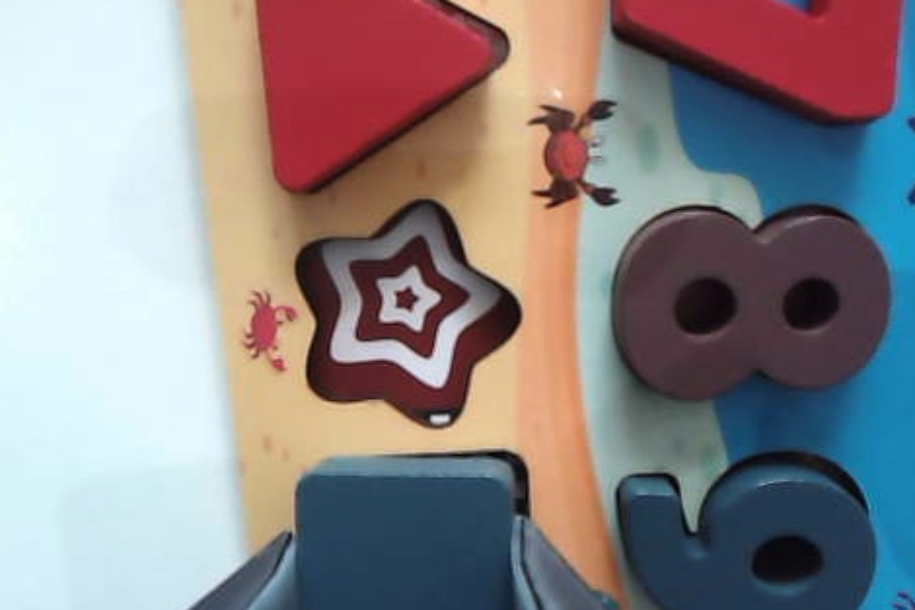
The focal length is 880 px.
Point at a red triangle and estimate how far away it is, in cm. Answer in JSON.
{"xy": [365, 53], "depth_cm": 12.2}
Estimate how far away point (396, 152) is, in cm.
13.3
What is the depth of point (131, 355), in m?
0.143
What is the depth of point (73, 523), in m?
0.149
